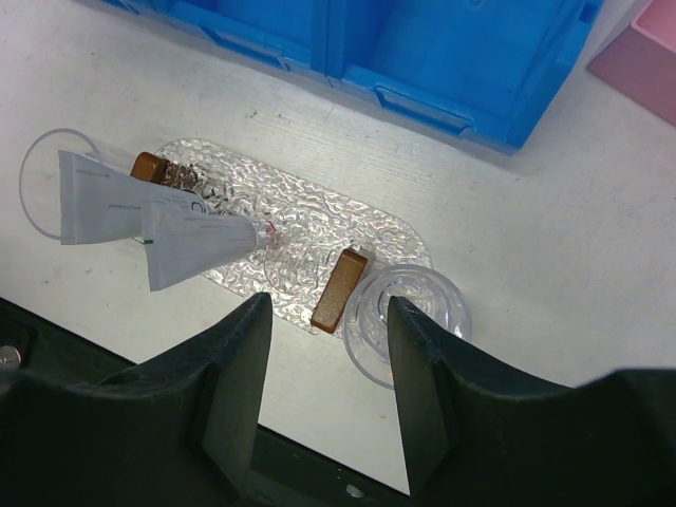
L/R of the blue bin @ (475, 69) w.r.t. gripper:
right
forward fingertip travel left to the blue bin @ (475, 69):
25 cm
